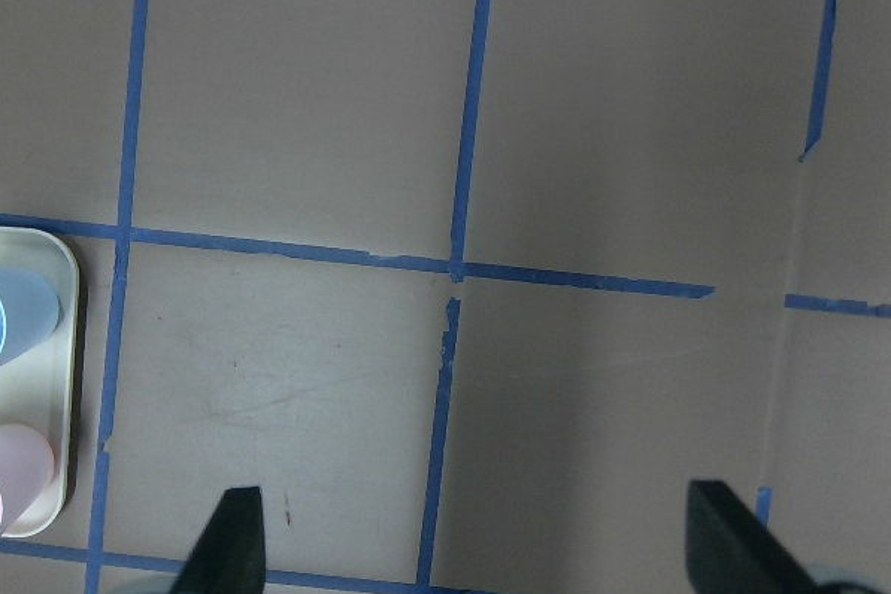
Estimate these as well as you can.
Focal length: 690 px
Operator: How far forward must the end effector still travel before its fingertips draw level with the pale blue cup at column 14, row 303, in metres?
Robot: 0.268
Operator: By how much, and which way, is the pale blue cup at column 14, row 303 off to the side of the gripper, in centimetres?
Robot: left 26.5
